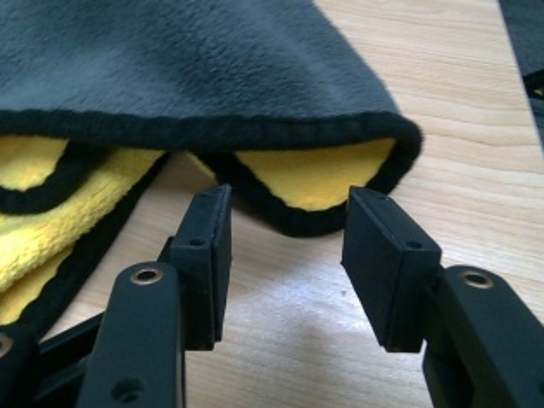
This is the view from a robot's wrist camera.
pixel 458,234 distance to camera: 149 millimetres
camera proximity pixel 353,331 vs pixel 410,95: pixel 353,331
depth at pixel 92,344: 65 millimetres
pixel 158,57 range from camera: 127 millimetres
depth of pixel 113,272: 141 millimetres
